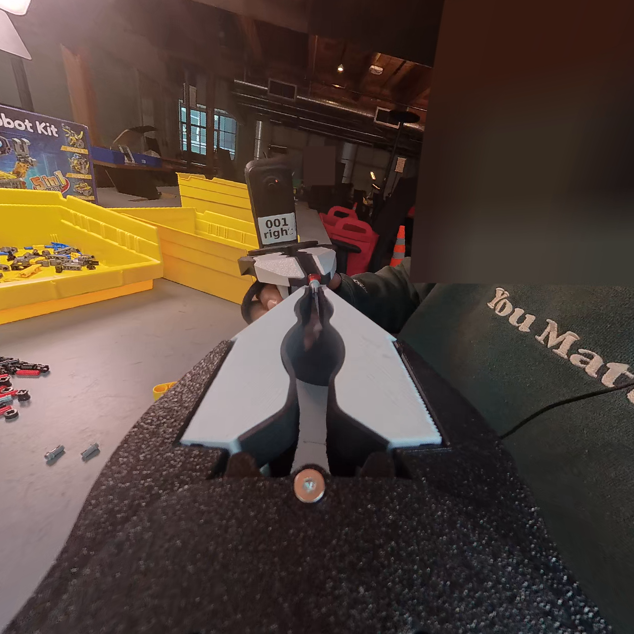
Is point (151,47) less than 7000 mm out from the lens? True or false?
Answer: True.
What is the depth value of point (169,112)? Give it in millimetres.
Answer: 4046 mm.
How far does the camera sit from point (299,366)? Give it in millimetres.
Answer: 319 mm.
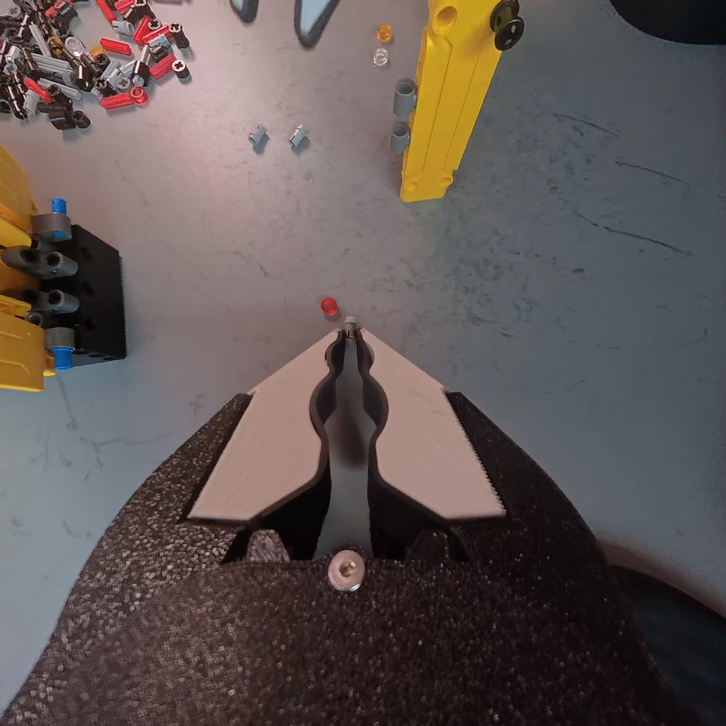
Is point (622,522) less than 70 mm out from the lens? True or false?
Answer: False.
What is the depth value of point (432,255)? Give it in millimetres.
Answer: 162 mm.
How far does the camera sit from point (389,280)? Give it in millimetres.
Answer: 160 mm.
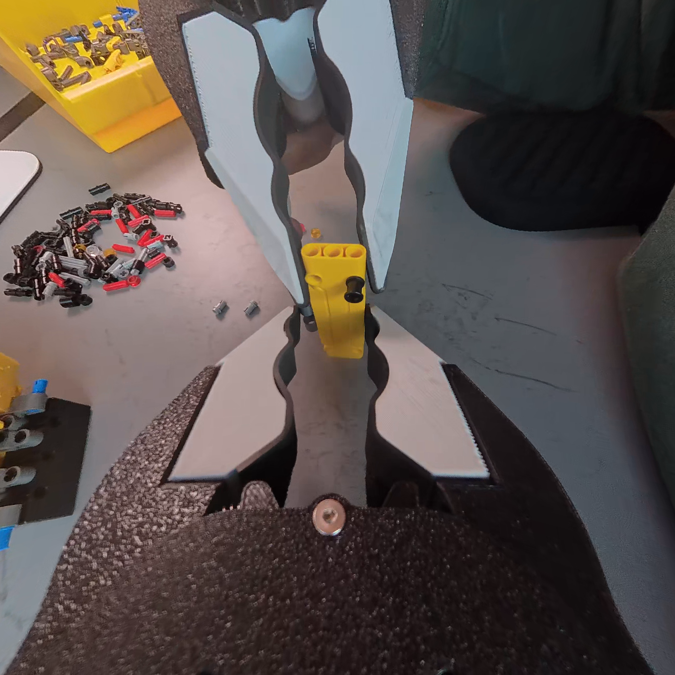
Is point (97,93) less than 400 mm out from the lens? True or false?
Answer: True.
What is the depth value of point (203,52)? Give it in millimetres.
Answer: 96 mm.
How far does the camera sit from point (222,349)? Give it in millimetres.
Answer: 184 mm.
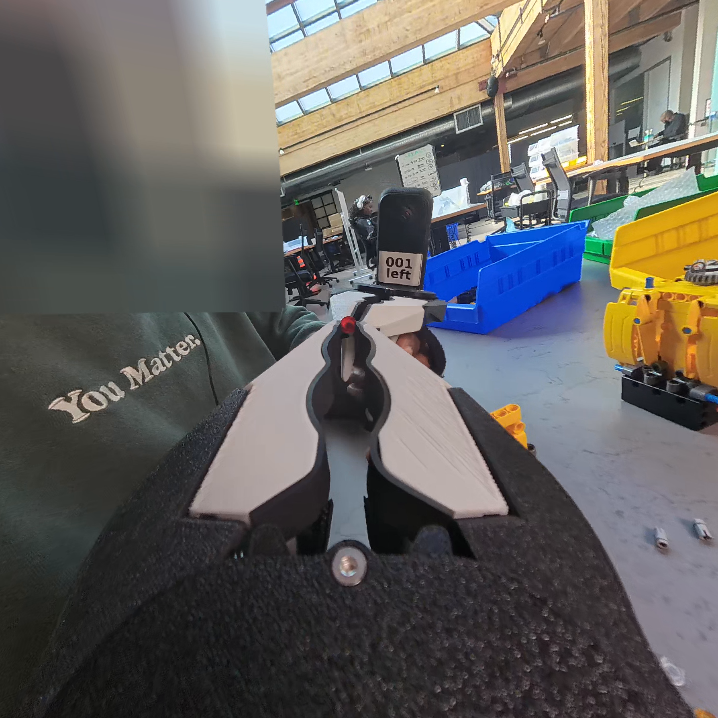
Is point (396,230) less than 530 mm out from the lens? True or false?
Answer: True.
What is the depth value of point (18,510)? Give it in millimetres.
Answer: 138 mm.
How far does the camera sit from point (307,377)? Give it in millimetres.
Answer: 99 mm.
